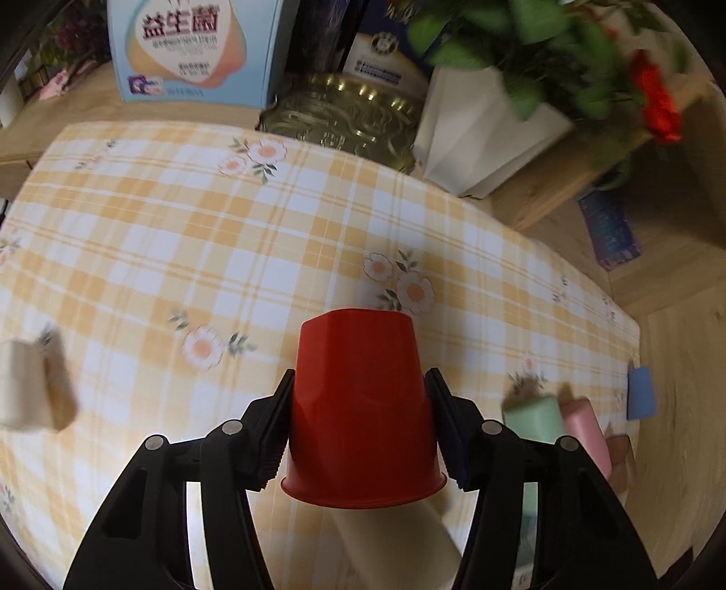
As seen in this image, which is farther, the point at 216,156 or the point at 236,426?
the point at 216,156

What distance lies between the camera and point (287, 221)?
225mm

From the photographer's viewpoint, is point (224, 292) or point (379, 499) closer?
point (379, 499)

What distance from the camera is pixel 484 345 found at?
251 millimetres

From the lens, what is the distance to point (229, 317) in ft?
0.614

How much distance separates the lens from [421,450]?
0.080m

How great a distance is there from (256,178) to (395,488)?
10.12 inches

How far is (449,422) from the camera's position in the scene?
0.079 metres

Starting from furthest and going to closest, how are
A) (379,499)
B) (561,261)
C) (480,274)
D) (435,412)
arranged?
(561,261) → (480,274) → (435,412) → (379,499)

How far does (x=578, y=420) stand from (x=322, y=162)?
382 mm

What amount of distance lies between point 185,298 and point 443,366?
21.7 cm

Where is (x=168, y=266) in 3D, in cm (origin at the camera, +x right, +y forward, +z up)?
(-15.2, 18.1, 2.8)

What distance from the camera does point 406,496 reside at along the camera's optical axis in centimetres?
7.0

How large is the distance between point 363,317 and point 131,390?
0.605ft

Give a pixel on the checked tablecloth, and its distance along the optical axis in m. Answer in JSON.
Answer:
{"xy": [226, 253], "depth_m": 0.200}

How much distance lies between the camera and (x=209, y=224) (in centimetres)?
20.2

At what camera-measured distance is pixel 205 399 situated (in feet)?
0.538

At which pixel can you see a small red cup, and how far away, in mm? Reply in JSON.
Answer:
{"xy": [363, 403], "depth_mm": 81}

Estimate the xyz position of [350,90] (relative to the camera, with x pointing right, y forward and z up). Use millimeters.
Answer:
(-17, 362, 345)
